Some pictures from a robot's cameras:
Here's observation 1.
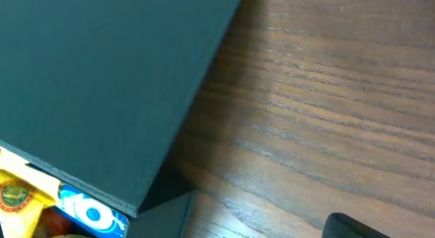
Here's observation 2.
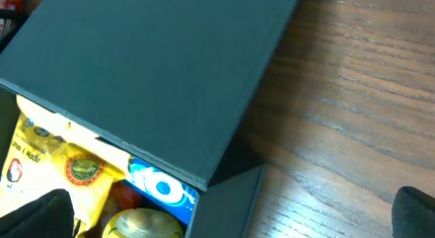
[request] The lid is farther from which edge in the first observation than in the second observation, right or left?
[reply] right
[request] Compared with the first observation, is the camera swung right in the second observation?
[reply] no
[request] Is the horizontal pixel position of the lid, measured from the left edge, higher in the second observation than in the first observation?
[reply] yes
